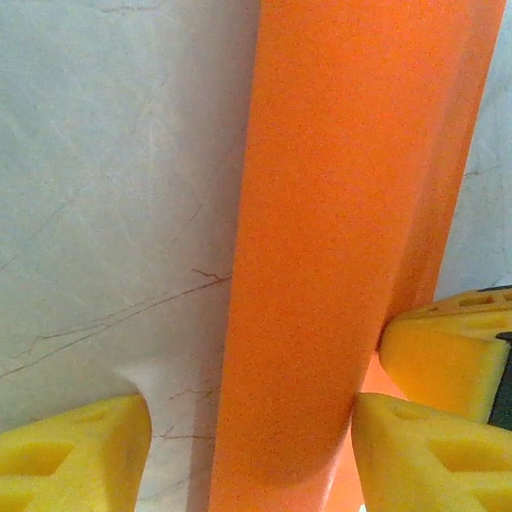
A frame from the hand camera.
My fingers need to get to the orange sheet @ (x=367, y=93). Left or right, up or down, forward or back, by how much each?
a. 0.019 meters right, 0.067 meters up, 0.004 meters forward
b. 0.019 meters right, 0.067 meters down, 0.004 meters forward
a
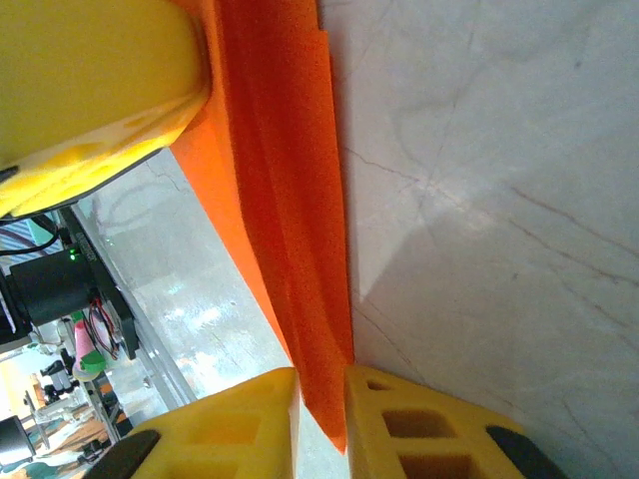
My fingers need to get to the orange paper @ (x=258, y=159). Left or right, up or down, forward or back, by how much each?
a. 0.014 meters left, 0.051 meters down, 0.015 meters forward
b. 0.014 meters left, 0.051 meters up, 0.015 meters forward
b
